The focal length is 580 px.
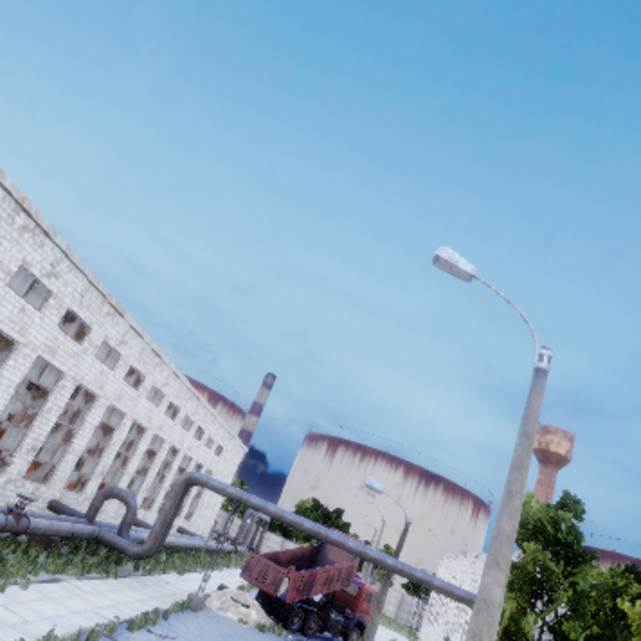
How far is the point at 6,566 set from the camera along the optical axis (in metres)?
18.4

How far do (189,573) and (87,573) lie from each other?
15629 millimetres

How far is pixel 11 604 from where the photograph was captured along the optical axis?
1668 cm

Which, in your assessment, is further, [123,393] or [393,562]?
[123,393]

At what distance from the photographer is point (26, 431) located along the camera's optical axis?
91.5 ft

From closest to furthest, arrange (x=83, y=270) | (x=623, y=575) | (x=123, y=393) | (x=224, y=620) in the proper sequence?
(x=623, y=575)
(x=83, y=270)
(x=224, y=620)
(x=123, y=393)

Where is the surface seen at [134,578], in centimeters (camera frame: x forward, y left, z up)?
(2865, 885, -1190)

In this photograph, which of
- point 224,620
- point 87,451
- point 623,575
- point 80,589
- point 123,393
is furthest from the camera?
point 87,451

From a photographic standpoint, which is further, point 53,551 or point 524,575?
point 53,551

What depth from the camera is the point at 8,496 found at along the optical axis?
28.3 metres

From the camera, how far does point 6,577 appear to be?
718 inches

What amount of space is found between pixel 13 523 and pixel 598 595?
22.1 meters

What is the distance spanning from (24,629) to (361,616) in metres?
26.8

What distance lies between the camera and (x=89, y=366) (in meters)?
30.9

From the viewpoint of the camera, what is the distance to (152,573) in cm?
3162

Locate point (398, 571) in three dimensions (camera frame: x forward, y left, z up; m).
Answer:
(27.82, -3.48, -11.12)

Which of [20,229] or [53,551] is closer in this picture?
[20,229]

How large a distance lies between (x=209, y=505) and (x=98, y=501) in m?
37.4

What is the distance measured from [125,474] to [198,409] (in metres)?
11.0

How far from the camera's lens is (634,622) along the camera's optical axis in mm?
21724

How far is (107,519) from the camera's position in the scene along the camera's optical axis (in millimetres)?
40522

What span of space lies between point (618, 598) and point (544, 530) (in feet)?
11.1

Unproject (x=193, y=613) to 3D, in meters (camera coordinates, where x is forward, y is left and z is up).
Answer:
(27.18, 5.69, -12.69)
